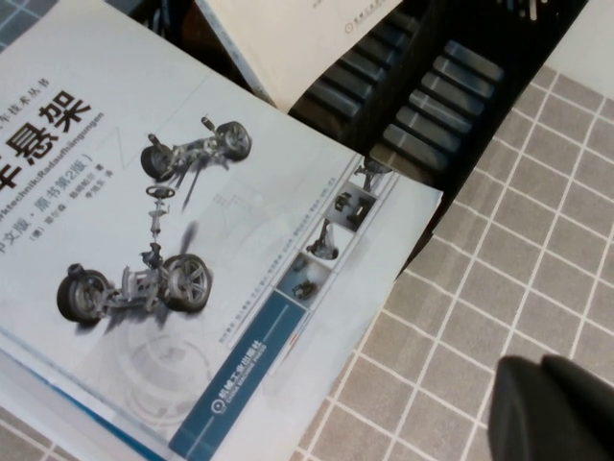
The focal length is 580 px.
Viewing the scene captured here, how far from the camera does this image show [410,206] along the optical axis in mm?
334

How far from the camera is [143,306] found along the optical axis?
30.2 cm

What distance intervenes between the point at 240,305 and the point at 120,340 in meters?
0.062

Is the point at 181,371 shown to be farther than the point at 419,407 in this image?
No

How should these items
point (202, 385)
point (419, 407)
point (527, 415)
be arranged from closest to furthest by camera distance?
point (527, 415) < point (202, 385) < point (419, 407)

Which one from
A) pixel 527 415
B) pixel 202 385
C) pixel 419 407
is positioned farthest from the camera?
pixel 419 407

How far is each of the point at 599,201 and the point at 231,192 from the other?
0.354 m

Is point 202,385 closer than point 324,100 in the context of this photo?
Yes

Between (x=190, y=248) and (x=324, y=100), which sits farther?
(x=324, y=100)

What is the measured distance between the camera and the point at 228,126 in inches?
13.80

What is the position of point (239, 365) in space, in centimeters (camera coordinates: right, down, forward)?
(-3.3, 6.2, 29.7)

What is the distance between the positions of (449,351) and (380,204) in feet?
0.535

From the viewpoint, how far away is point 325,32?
397 millimetres

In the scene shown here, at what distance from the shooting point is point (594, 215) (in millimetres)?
512

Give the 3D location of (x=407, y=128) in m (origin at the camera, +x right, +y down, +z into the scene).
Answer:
(0.090, -0.101, 0.512)

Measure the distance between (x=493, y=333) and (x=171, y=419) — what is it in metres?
0.272

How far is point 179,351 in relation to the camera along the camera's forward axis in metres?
0.295

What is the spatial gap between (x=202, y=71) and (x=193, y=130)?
0.043 metres

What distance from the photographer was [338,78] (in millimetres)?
524

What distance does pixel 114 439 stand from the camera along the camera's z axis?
341 mm

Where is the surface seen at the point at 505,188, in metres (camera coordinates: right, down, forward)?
(0.174, -0.048, 0.508)

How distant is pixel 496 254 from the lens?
482 millimetres

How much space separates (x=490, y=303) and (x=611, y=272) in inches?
4.56
